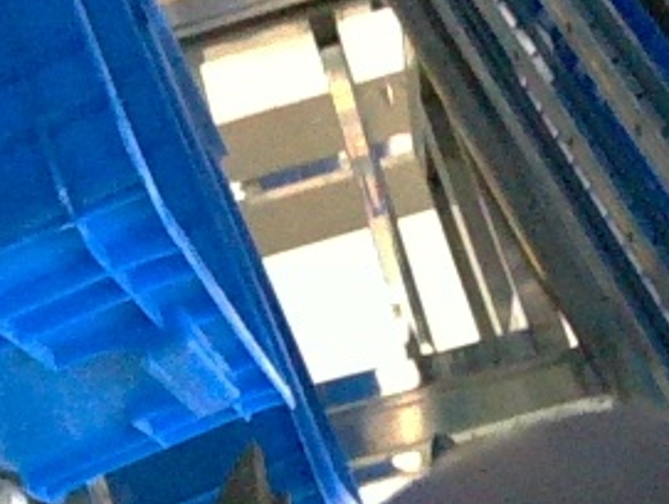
<question>I'm wondering how far the point at x=635, y=436 is from the point at x=497, y=487. Answer in cm.</question>
<answer>1.1 cm or so.</answer>
<question>The point at x=635, y=436 — depth? Answer in cm.</question>
<answer>7.8 cm, roughly.</answer>
<question>Need depth of the point at x=497, y=487 from the camera. Answer in cm.</question>
<answer>Around 7.9 cm.</answer>
<question>Can you tell how far the point at x=541, y=139 is from the camera? Answer in cm.</question>
<answer>111.4 cm from the camera.</answer>
<question>Relative to the camera, is the point at x=517, y=248 nearer than the point at x=48, y=223? Return a boolean.</question>
<answer>false</answer>
<question>Judging by depth only, is the point at x=82, y=60 nearer to the viewer than the point at x=393, y=403? Return a boolean.</question>
<answer>true</answer>
